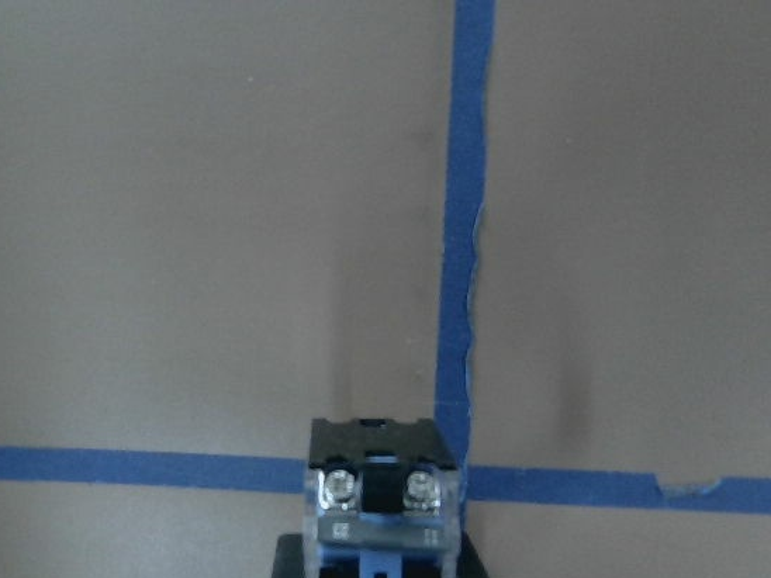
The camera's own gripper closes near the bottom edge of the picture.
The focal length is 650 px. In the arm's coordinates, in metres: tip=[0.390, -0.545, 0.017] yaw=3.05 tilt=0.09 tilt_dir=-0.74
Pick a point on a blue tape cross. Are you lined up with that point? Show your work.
Blue tape cross: pixel (497, 484)
Spot straight below the gripper: (372, 574)
Gap right in the picture ~ 0.034 m
Gap up in the picture ~ 0.017 m
Picture right, in the arm's axes = (cos(yaw), sin(yaw)) = (cos(3.05), sin(3.05)) = (-0.996, 0.091)
Picture up, in the arm's axes = (-sin(yaw), cos(yaw)) = (-0.091, -0.996)
Move = gap right * picture right + gap up * picture up = 0.034 * (-0.996, 0.091) + 0.017 * (-0.091, -0.996) = (-0.035, -0.014) m
Target = tip + move = (0.390, -0.545) + (-0.035, -0.014) = (0.355, -0.559) m
Distance to move = sqrt((-0.035)**2 + (-0.014)**2) = 0.038 m
Lined up (within 0.02 m)? 0.038 >= 0.02, so no
